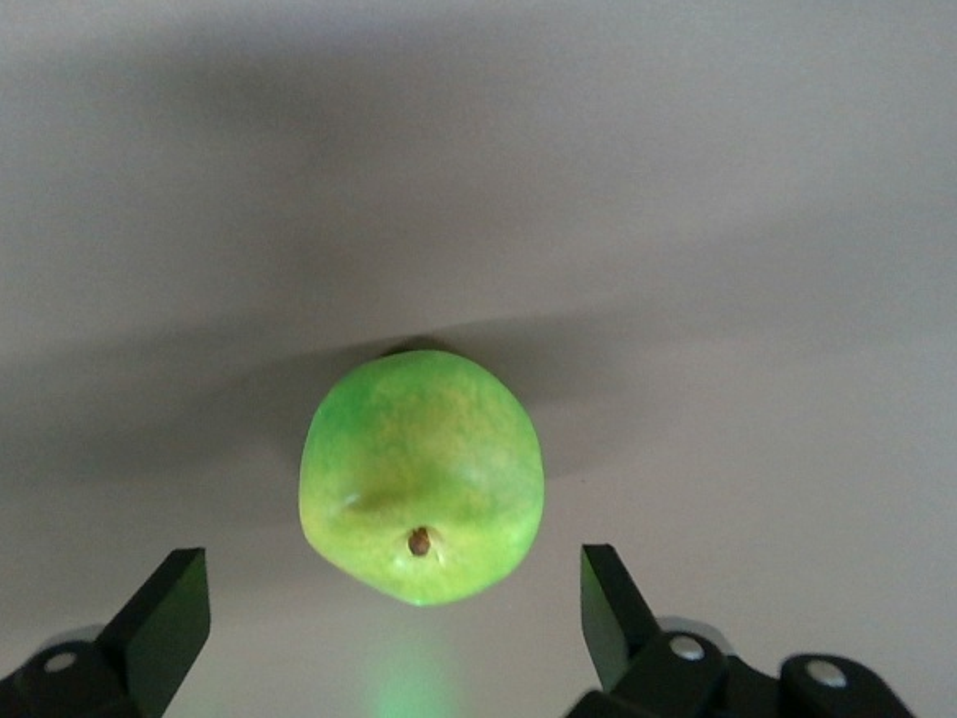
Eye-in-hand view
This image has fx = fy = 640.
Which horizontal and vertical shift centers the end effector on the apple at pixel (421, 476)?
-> right 7 mm and up 15 mm
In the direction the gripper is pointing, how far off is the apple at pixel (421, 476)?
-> 18 mm
